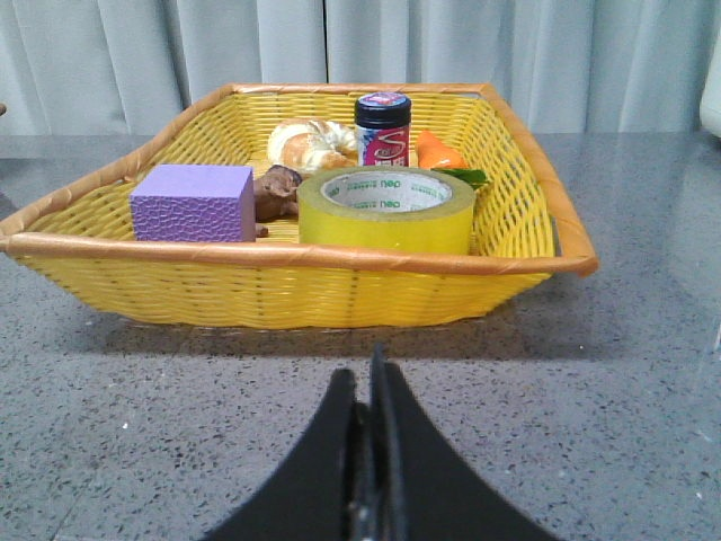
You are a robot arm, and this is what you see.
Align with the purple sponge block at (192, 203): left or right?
left
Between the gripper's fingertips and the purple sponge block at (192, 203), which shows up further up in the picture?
the purple sponge block at (192, 203)
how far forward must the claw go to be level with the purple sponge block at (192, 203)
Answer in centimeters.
21.0 cm
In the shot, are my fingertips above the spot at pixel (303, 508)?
yes
